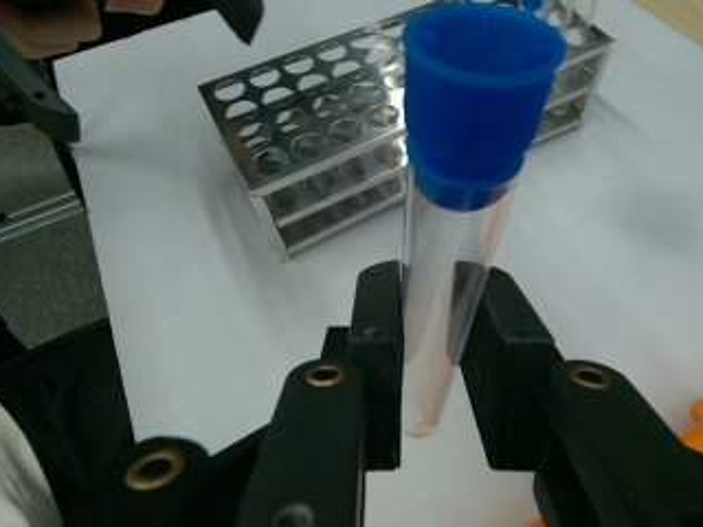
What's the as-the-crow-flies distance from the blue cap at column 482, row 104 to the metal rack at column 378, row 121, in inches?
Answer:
A string stretched from the blue cap at column 482, row 104 to the metal rack at column 378, row 121 would measure 9.6 in.
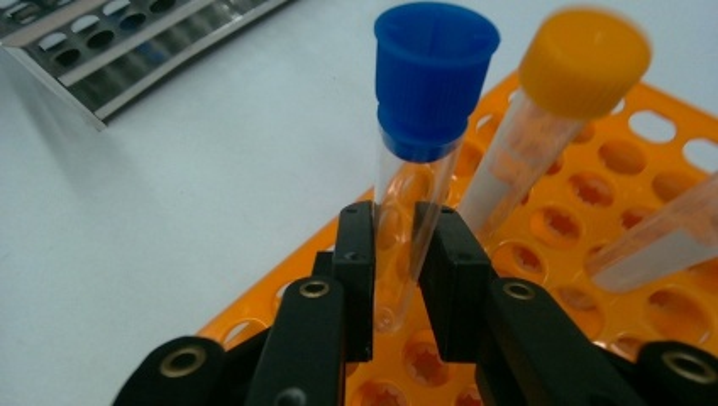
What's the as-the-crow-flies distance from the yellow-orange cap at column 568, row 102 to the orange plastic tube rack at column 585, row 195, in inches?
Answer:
A string stretched from the yellow-orange cap at column 568, row 102 to the orange plastic tube rack at column 585, row 195 would measure 3.7 in.
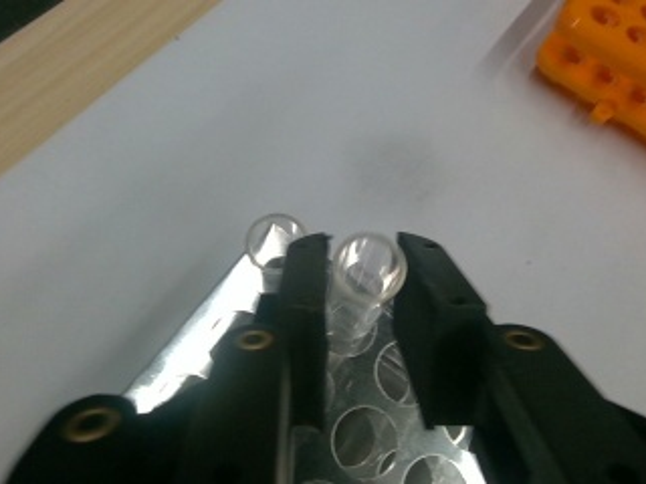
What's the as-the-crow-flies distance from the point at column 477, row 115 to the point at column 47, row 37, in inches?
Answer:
A string stretched from the point at column 477, row 115 to the point at column 47, row 37 would measure 11.2 in.
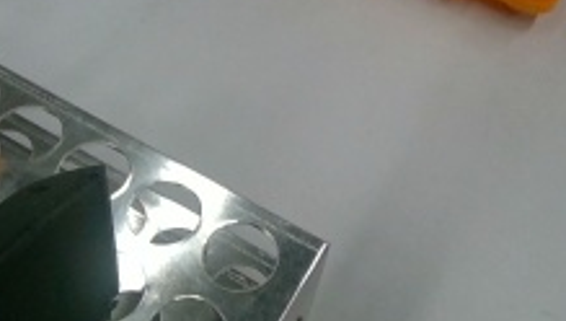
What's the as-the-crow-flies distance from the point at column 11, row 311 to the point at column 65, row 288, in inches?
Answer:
A string stretched from the point at column 11, row 311 to the point at column 65, row 288 would measure 0.4 in.
